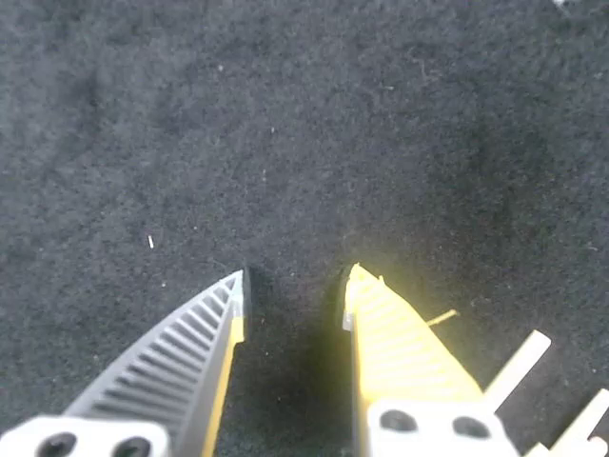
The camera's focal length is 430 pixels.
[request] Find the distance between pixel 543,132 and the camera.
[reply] 4.8 inches.
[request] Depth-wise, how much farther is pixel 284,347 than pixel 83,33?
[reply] 0.9 inches.
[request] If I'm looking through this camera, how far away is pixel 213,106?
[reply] 4.4 inches.
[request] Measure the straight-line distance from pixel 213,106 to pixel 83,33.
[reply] 1.4 inches.
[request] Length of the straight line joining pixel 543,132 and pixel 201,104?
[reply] 3.7 inches.
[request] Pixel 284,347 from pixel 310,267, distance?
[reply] 1.0 inches.
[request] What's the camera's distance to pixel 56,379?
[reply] 4.9 inches.
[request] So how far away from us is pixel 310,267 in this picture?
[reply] 4.9 inches.
